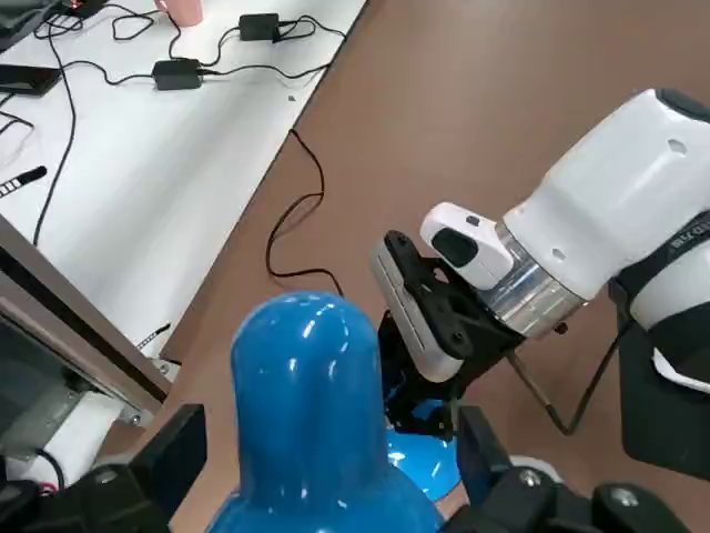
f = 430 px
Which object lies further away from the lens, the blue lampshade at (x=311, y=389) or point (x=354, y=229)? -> point (x=354, y=229)
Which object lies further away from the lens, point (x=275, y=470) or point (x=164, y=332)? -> point (x=164, y=332)
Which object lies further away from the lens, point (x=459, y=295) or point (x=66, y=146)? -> point (x=66, y=146)
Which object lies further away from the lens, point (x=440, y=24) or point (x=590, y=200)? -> point (x=440, y=24)
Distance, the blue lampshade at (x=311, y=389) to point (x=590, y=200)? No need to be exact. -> 218 mm
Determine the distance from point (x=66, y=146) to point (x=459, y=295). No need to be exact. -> 768 mm
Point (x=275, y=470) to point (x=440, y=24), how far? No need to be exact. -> 1027 mm
